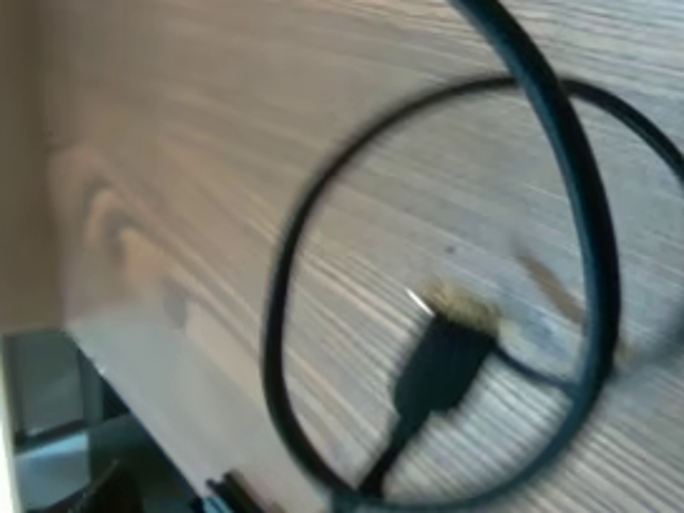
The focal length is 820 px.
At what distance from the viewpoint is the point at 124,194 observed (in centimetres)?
69.8

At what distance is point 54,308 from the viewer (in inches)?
37.00

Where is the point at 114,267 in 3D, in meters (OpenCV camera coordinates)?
(-0.193, 0.009, 0.756)

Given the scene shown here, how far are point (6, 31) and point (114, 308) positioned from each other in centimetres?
28.4

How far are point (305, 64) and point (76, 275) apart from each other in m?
0.515

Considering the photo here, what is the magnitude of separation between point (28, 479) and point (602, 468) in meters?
2.470

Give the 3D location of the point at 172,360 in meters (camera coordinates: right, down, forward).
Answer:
(-0.130, 0.082, 0.680)

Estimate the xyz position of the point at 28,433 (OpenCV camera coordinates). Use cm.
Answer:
(-86.9, 50.1, 250.8)

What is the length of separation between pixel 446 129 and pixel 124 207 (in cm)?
42.6

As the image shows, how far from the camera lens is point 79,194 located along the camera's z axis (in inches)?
31.49

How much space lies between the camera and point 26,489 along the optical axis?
2.498m

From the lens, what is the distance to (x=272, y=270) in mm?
497

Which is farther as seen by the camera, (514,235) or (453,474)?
(453,474)

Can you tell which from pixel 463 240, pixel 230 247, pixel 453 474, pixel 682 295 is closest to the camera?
pixel 682 295

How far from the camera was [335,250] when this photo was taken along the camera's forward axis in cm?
43.5

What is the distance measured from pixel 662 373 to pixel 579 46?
0.382 feet

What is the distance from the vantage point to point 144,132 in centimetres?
63.3

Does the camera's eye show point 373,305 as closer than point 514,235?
No

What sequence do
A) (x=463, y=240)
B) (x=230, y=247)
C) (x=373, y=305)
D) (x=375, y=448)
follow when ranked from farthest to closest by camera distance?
(x=230, y=247)
(x=375, y=448)
(x=373, y=305)
(x=463, y=240)

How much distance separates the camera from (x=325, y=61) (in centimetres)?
40.6

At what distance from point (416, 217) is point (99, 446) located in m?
2.419

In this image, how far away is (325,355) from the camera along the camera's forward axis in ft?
1.531
